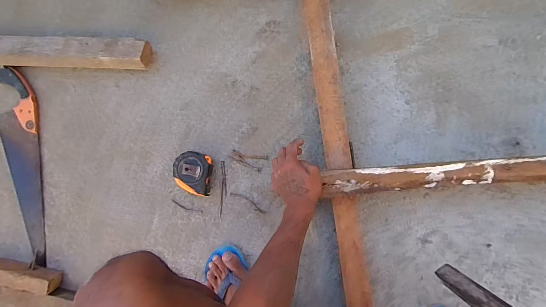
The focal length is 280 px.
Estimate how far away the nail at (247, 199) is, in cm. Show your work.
Edges: (231, 192), (265, 212)
Actual size ≈ 8.5 cm
Apparent size = sqrt((265 - 231)^2 + (212 - 192)^2) = 39 px
Depth = focal length * actual size / apparent size = 280 * 8.5 / 39 = 61.0 cm
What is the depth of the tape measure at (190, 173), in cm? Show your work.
Edges: (193, 150), (193, 194)
Actual size ≈ 9.3 cm
Apparent size = 194 - 150 = 44 px
Depth = focal length * actual size / apparent size = 280 * 9.3 / 44 = 59.2 cm
